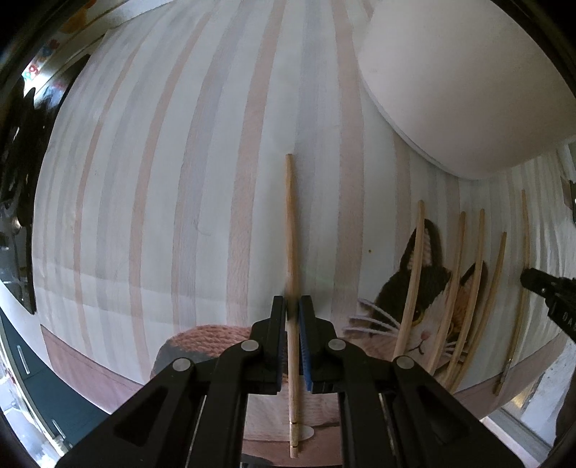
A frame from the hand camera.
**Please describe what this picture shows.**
The picture shows a black gripper above a striped surface with a cartoon-like design, with several thin wooden sticks lying on the right and a large white object at the upper right.

**Please report the distance between the lens and the chopstick at [292, 252]. (Unit: millimetres) Digits only.**
139

**Depth to point [407, 258], please. (Unit: millimetres) Digits only.**
145

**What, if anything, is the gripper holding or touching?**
The gripper appears to be holding a thin wooden stick between its black fingers.

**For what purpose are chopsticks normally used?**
Chopsticks are normally used in pairs to pick up and eat food.

**What's the camera depth reading for point [417, 180]? (Unit: millimetres) Digits only.**
143

**I'd like the distance from the camera to point [260, 373]. (Unit: millimetres) Digits only.**
65

